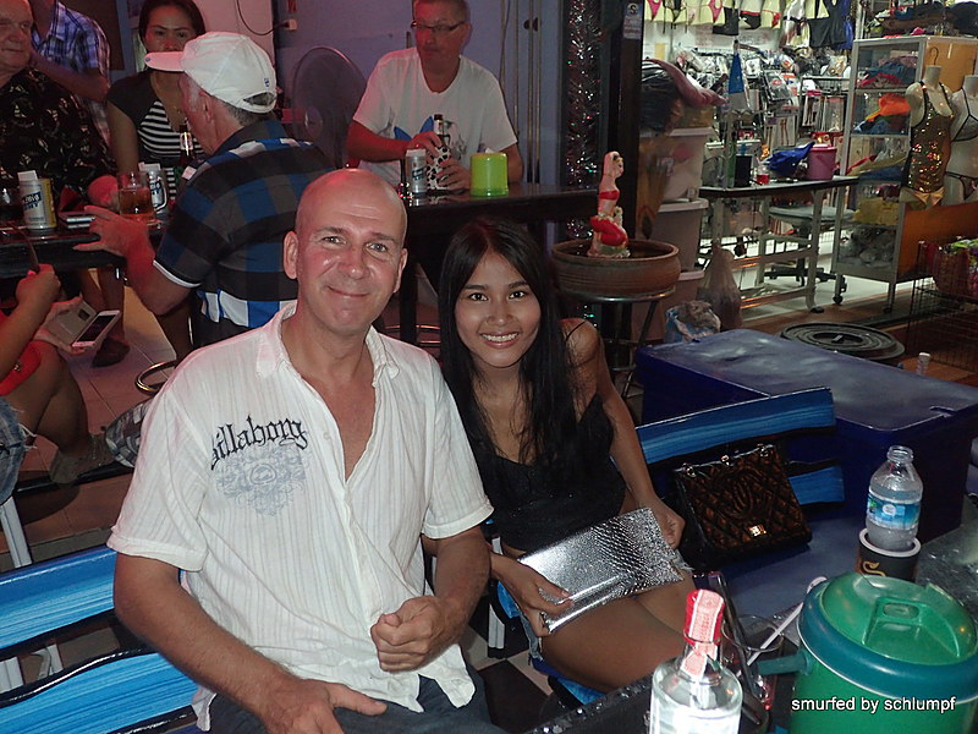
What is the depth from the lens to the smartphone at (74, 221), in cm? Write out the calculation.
Opposite edges: (59, 219), (94, 219)
Physical size parallel to the image plane ≈ 8.2 cm
Size in the image = 94 − 59 = 35 px
Focal length ≈ 850 px
Distance = focal length × physical size / size in the image = 850 × 8.2 / 35 = 199.1 cm
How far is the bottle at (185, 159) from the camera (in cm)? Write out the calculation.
Opposite edges: (185, 124), (177, 194)
Physical size parallel to the image plane ≈ 18.1 cm
Size in the image = √((185 − 177)² + (194 − 124)²) = 70 px
Distance = focal length × physical size / size in the image = 850 × 18.1 / 70 = 219.8 cm
